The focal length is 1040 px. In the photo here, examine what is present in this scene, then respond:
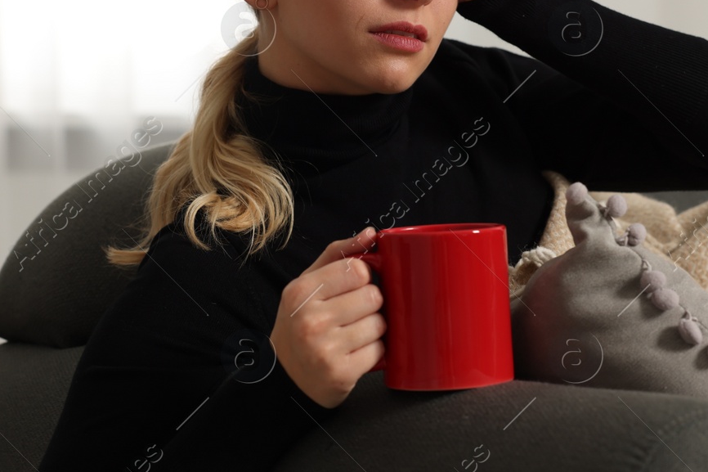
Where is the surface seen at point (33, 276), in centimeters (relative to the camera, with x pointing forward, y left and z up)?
(125, 38, -5)

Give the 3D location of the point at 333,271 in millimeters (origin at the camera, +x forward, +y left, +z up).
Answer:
(728, 14, -24)

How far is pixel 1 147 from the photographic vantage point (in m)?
2.56

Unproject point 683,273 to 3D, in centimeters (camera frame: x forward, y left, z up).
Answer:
(82, -27, -3)

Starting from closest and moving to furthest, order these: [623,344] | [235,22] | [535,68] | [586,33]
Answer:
[623,344] < [586,33] < [535,68] < [235,22]

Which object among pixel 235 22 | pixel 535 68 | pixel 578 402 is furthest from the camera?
pixel 235 22

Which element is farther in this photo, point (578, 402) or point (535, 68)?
point (535, 68)

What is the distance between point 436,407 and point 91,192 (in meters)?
0.73

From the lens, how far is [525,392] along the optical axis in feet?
2.22

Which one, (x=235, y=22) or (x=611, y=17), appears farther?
(x=235, y=22)

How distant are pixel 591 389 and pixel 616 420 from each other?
0.06 metres

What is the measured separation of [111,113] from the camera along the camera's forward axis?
8.79ft

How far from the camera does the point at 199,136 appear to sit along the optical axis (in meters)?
1.07

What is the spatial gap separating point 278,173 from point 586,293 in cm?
38

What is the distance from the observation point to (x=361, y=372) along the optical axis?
73 centimetres

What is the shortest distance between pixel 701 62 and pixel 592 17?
0.13 meters

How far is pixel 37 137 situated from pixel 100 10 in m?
0.36

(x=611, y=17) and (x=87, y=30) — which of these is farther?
(x=87, y=30)

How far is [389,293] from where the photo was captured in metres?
0.72

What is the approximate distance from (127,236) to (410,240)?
62 centimetres

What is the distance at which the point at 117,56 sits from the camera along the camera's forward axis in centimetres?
267

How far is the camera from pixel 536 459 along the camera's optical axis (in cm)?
61

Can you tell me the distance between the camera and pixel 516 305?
83 centimetres
